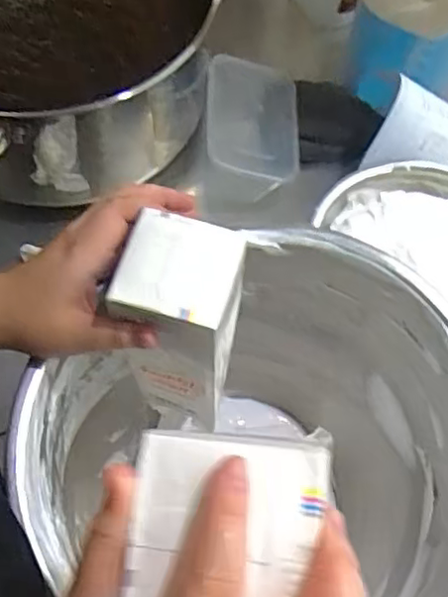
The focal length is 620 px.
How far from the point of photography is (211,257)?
1.272ft

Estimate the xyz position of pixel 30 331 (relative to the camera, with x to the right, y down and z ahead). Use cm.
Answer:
(-12.7, 2.2, 40.2)

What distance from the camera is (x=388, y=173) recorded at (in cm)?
76.1

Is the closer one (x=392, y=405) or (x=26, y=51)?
(x=392, y=405)

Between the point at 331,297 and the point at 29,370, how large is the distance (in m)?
0.27

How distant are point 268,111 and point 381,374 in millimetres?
434

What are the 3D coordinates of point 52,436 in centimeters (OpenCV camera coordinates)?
(-13.4, 10.7, 47.2)

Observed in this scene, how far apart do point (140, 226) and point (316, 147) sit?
1.676 feet

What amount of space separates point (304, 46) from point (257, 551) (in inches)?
36.39

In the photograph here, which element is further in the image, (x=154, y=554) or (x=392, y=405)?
(x=392, y=405)

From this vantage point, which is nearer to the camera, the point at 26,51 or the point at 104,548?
the point at 104,548

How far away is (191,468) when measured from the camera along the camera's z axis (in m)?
0.23

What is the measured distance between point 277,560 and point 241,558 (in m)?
0.02

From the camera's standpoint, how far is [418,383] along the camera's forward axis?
1.787 ft

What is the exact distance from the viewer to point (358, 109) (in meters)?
0.88

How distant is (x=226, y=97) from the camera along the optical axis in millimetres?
840

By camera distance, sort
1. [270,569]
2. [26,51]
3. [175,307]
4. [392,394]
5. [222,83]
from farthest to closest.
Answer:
[222,83] → [26,51] → [392,394] → [175,307] → [270,569]

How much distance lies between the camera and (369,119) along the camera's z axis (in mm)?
868

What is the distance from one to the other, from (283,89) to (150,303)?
1.951 feet

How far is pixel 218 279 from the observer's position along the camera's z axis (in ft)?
1.26

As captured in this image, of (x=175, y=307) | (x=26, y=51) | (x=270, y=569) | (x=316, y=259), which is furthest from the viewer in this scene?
(x=26, y=51)

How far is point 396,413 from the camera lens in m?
0.60

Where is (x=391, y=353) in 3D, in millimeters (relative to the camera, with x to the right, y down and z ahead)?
(149, 51, 567)
